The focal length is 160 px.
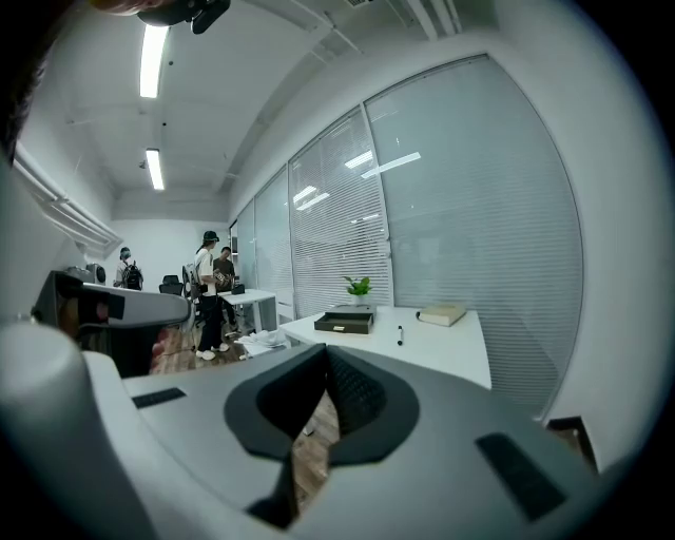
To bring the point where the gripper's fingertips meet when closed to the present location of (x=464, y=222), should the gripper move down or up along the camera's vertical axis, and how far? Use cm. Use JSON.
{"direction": "up", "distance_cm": 29.7}

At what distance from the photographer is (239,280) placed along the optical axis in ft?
10.812

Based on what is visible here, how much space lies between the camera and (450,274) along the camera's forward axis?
2.380 feet

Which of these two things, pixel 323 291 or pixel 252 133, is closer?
pixel 323 291

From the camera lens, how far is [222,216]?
3.657m

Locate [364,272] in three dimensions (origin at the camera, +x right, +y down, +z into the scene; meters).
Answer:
(0.242, 0.022, 1.109)

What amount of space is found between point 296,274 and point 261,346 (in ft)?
2.632

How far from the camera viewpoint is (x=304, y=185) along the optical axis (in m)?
1.530

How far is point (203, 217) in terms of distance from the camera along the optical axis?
10.833 ft

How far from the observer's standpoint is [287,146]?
1.708 metres

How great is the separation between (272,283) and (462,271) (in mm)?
2058

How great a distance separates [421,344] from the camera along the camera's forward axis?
0.450 meters

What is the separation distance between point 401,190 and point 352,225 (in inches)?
16.45

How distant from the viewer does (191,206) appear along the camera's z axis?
306.0 centimetres

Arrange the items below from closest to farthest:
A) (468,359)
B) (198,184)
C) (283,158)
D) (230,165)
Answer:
(468,359) → (283,158) → (230,165) → (198,184)

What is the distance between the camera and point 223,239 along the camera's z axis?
3.661 metres

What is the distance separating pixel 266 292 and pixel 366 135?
215.0cm

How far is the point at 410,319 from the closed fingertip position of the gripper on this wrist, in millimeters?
726

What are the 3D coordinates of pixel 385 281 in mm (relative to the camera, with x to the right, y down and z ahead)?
(359, 76, 1000)

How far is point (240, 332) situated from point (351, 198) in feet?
8.836

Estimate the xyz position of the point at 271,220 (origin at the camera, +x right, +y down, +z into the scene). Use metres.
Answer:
(-0.796, -0.661, 2.042)

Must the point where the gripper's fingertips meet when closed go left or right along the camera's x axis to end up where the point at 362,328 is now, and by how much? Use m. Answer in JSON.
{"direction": "right", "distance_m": 0.132}

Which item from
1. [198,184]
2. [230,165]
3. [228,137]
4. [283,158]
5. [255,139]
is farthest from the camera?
[198,184]

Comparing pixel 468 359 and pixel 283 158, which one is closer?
pixel 468 359

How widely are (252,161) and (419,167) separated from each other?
302.0cm

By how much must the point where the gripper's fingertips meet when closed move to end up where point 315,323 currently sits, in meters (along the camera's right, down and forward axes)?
(-0.055, 0.180, 0.561)

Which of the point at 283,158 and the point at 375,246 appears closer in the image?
the point at 375,246
